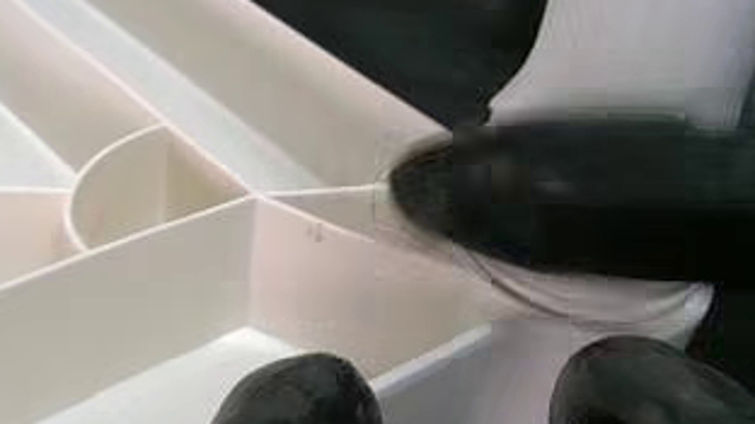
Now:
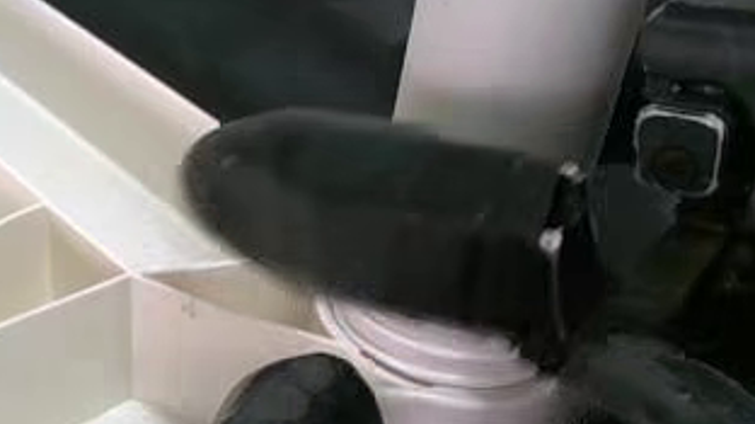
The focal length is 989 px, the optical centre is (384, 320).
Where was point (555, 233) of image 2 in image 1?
moved
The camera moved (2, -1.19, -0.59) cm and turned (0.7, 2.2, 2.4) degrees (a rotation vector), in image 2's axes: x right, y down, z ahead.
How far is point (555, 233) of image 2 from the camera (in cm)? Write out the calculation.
In image 1: it moved, so can't triangulate
Depth: about 12.3 cm
